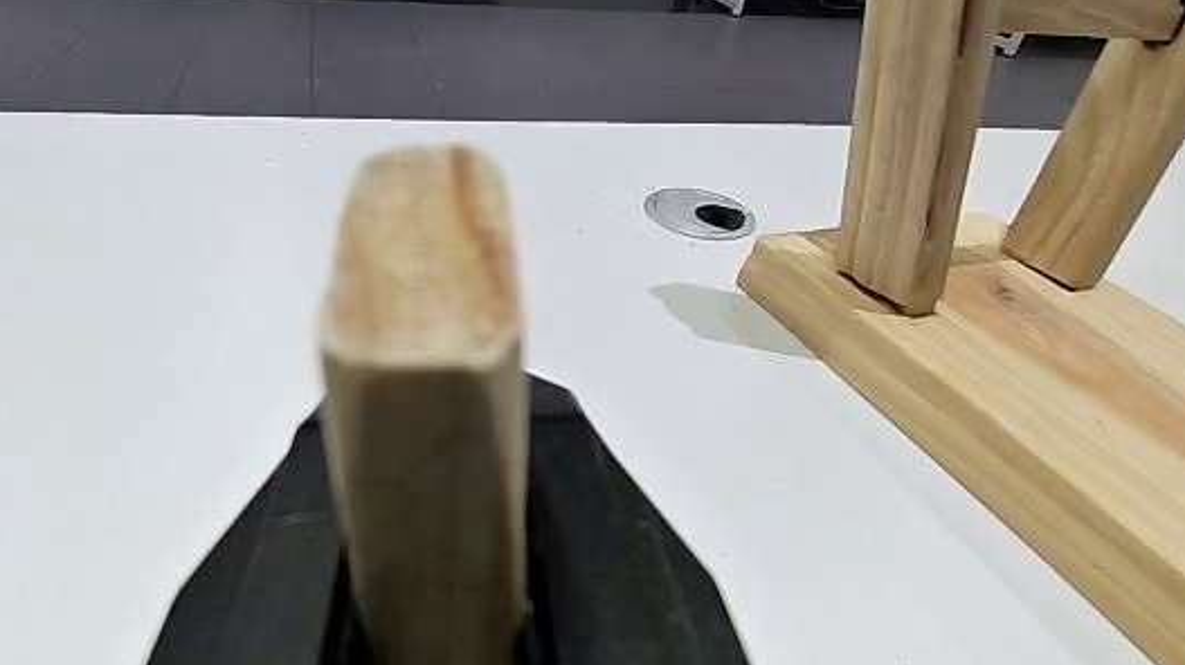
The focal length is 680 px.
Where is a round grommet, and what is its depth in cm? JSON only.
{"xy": [702, 214], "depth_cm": 36.2}
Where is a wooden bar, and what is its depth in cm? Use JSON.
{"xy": [1141, 102], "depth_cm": 26.3}
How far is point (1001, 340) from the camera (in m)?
0.251
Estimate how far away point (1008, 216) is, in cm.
38.8
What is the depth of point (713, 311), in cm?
29.2
